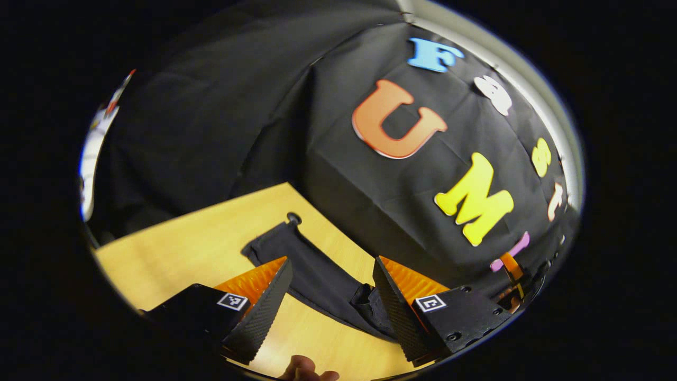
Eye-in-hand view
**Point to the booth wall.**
(222, 106)

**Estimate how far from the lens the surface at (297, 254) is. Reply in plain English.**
Around 36.4 cm.

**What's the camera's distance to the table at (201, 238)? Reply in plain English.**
I'd estimate 23.4 cm.

